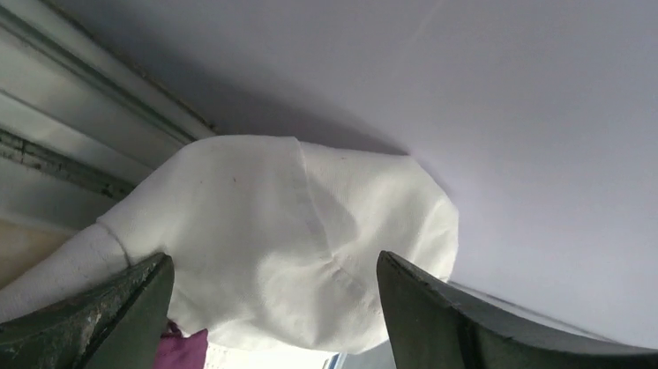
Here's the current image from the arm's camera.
Do you know how far the fingertips are from the purple cloth at (181, 351)?
A) 2.1 inches
B) 0.7 inches
C) 1.2 inches
D) 3.5 inches
=> A)
How far is it, along the gripper's heading, from the fingertips to the white cloth at (272, 212)?
=> 0.4 inches
